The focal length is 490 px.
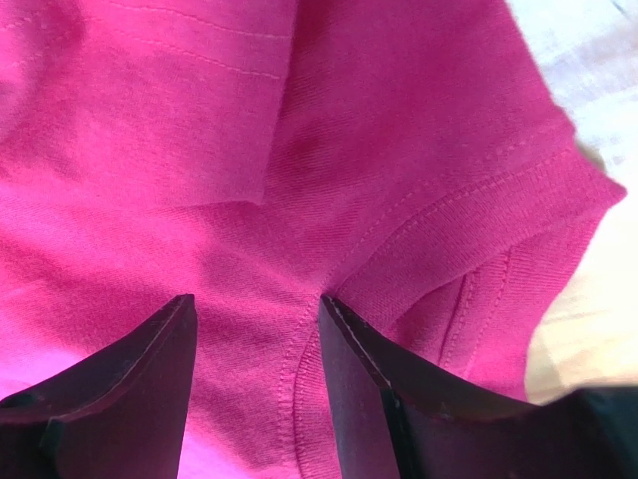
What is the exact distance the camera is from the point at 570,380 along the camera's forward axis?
6.01 inches

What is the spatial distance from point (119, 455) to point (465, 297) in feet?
0.314

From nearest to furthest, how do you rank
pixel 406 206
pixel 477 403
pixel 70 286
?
pixel 477 403, pixel 406 206, pixel 70 286

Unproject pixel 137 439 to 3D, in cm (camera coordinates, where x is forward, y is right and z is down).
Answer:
(8.0, -3.1, 3.5)

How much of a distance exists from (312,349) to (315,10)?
97 millimetres

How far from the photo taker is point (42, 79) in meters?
0.118

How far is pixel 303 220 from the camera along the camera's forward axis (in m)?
0.135

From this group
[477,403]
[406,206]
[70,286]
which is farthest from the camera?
[70,286]

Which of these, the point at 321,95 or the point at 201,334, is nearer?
the point at 321,95

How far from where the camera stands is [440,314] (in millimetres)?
138

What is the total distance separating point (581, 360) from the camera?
0.486 feet

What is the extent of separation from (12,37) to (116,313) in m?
0.087

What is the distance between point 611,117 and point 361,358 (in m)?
0.076

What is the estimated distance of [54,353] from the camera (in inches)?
6.40

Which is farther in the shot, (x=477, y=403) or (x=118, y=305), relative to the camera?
(x=118, y=305)

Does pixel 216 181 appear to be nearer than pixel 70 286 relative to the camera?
Yes

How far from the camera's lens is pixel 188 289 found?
15.0cm

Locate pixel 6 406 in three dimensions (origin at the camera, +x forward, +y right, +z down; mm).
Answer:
(64, -44, 24)

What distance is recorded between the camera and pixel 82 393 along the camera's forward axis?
0.235 ft

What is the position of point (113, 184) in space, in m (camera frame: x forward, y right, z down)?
(0.130, -0.057, -0.015)

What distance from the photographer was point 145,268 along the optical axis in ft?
0.489

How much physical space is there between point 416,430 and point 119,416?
0.143ft

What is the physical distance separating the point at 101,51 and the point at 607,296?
0.146 m
